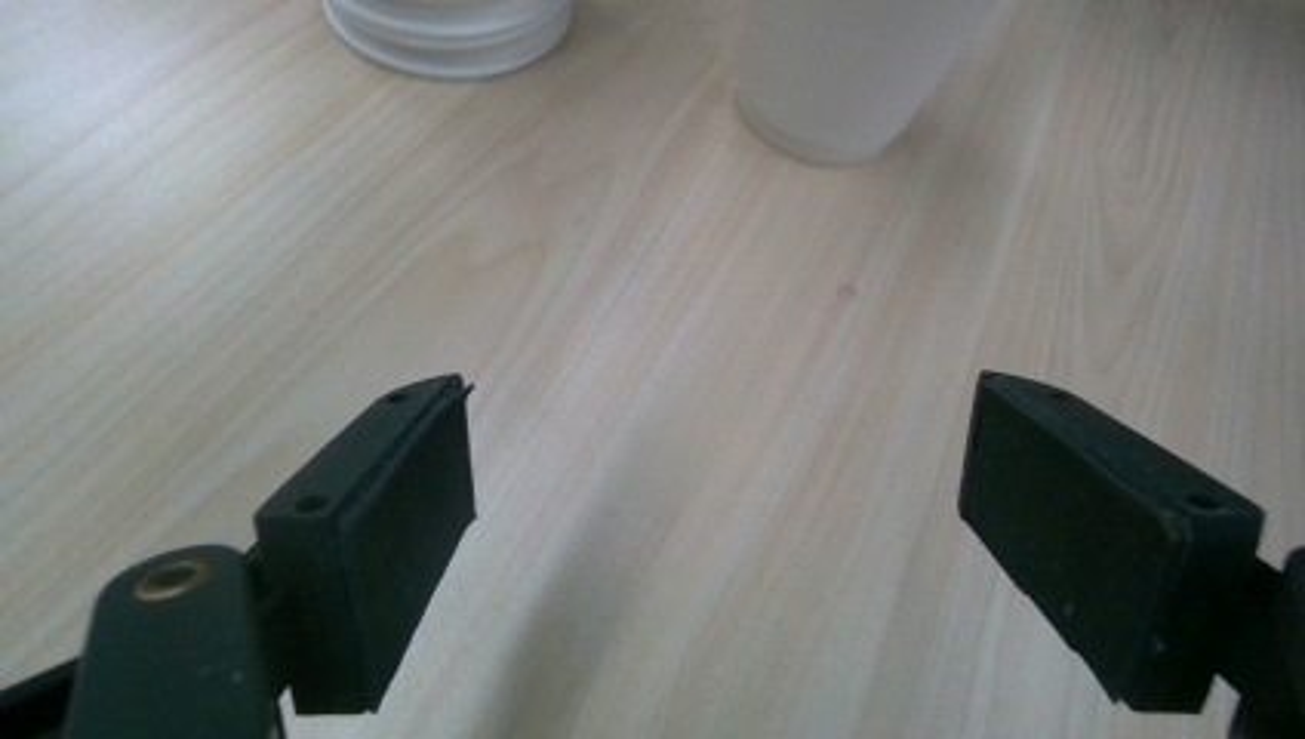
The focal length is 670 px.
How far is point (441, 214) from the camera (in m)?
0.201
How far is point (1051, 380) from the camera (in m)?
0.201
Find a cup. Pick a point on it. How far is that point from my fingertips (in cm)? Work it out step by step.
Where the fingertips would meet: pixel (710, 414), depth: about 11.4 cm
Cup: pixel (844, 63), depth: about 19.1 cm
Ahead = object depth - fingertip depth = 19.1 - 11.4 = 7.7 cm
Right of the fingertips: about 4.5 cm
Down from the fingertips: about -9.6 cm
Distance = sqrt(ahead^2 + right^2 + down^2) = sqrt(7.7^2 + 4.5^2 + (-9.6)^2) = 13.1 cm
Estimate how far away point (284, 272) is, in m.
0.185
